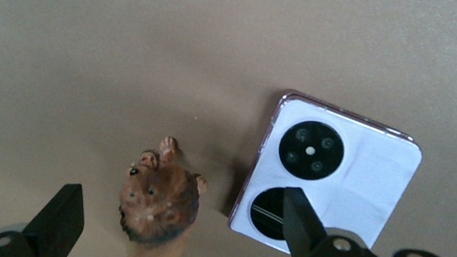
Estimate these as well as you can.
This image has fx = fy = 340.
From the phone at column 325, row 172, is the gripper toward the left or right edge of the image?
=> Left.
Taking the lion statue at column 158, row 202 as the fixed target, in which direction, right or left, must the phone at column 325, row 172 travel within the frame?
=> Left.
